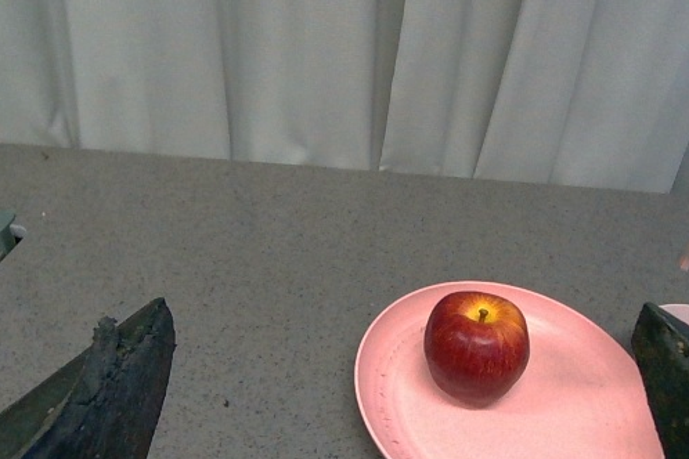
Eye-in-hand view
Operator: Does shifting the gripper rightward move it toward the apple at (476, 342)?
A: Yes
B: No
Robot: A
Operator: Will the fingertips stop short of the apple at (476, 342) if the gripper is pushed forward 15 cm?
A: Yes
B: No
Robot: A
